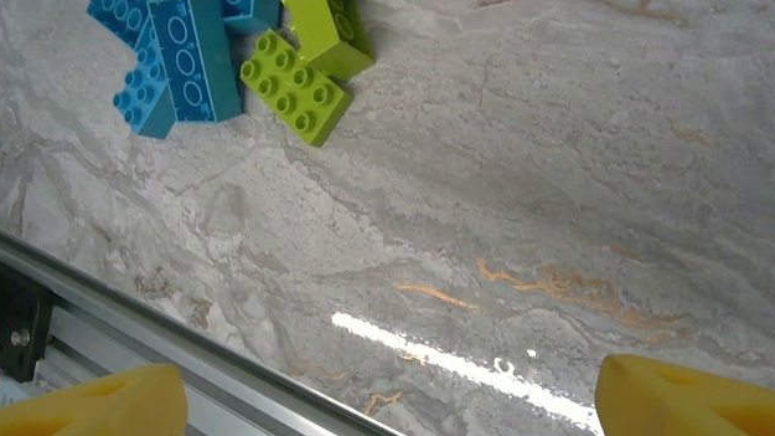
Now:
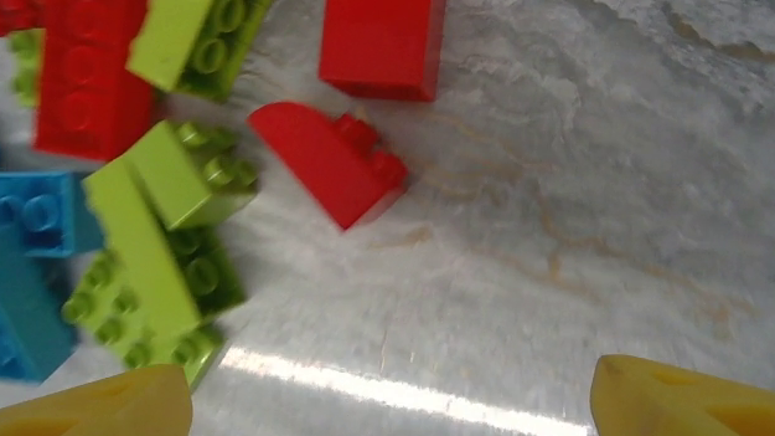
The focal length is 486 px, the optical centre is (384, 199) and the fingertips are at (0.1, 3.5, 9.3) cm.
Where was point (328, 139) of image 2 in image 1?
out of view
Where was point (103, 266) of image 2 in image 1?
[269, 37]
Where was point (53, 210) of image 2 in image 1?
out of view
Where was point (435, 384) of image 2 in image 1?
[526, 117]
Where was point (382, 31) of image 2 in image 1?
out of view
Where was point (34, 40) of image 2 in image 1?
out of view
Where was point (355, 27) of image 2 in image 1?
out of view
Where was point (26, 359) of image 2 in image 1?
[210, 104]
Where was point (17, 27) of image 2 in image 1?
out of view
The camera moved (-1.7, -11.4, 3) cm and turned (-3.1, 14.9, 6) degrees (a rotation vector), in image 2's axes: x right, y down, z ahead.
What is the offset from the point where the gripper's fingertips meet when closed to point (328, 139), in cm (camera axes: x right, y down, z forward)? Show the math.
Same point in image 1: out of view, so can't triangulate
Depth ~ 14.7 cm
Right of the camera = (x - centre x) * depth / focal length = (328 - 384) * 14.7 / 486 = -1.7 cm
Down from the camera = (y - centre y) * depth / focal length = (139 - 199) * 14.7 / 486 = -1.8 cm
From the fingertips = (right, down, depth) - fingertips = (-1.7, -1.8, 14.7) - (0.1, 3.5, 9.3) = (-1.8, -5.3, 5.4) cm
If I closed now, would that point be between the fingertips? no
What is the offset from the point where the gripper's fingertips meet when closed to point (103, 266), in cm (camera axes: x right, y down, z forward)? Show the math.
Same point in image 1: (269, 37)
Lens distortion: small
With the camera's turn undone = (269, 37) rotated by (3.1, -14.9, -6) degrees = (98, 9)
Parallax in y = 9 - 266 = -257 px
Pixels from centre = 9 - 199 = -190 px
Depth = (focal length * move down - pixels from centre * move ahead) / parallax = (486 * (-11.4) - (-190) * 3) / (-257) = (-5540.4 - (-570)) / (-257) = -4970.4 / (-257) = 19.3 cm
Right of the camera = (x - centre x) * depth / focal length = (103 - 384) * 19.3 / 486 = -11.2 cm
Down from the camera = (y - centre y) * depth / focal length = (266 - 199) * 19.3 / 486 = 2.7 cm
From the fingertips = (right, down, depth) - fingertips = (-11.2, 2.7, 19.3) - (0.1, 3.5, 9.3) = (-11.3, -0.8, 10.0) cm
If I closed now, would that point be between the fingertips? no
